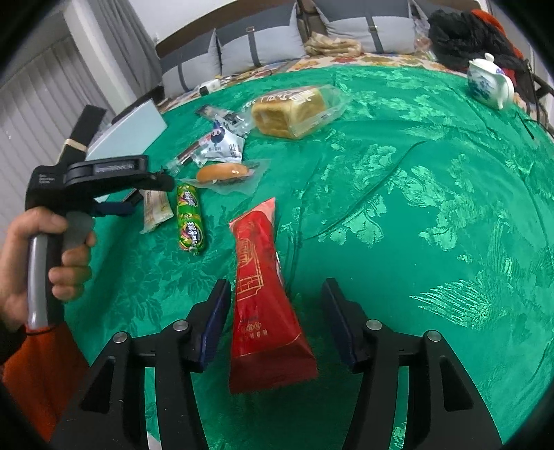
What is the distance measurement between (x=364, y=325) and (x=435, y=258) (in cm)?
8.1

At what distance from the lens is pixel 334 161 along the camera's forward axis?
190 mm

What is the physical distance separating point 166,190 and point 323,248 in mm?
176

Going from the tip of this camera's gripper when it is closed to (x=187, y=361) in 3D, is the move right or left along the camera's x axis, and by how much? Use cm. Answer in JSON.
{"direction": "left", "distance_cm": 3.3}

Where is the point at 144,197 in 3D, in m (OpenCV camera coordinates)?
(-0.164, -0.039, 0.234)

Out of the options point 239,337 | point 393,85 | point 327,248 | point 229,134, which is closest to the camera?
point 239,337

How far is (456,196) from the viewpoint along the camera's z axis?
0.13 m

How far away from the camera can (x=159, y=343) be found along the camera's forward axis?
0.06 meters

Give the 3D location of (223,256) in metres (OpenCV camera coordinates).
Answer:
(-0.039, 0.022, 0.163)

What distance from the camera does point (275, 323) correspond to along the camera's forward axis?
89 mm

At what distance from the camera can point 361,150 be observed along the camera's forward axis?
189 mm

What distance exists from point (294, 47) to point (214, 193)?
121.3 cm

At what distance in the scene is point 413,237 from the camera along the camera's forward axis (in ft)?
0.41

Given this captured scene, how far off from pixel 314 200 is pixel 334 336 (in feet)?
0.36

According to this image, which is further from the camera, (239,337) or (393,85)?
(393,85)

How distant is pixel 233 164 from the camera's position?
0.21m

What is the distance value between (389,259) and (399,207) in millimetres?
45

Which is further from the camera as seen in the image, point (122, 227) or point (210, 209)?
point (122, 227)

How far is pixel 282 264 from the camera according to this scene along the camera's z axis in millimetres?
144

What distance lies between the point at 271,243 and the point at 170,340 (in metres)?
0.09

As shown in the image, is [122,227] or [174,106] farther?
[174,106]

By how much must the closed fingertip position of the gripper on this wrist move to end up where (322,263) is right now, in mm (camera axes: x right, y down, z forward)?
(30, -14, 6)

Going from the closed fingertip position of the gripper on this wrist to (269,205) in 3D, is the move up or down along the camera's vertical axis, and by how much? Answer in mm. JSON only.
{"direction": "up", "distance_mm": 55}

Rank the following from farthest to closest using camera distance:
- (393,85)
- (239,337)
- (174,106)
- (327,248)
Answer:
1. (174,106)
2. (393,85)
3. (327,248)
4. (239,337)

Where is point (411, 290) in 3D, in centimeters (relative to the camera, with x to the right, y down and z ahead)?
(8.2, 3.7, 10.5)

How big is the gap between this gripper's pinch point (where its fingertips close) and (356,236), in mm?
64

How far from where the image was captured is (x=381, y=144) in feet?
0.61
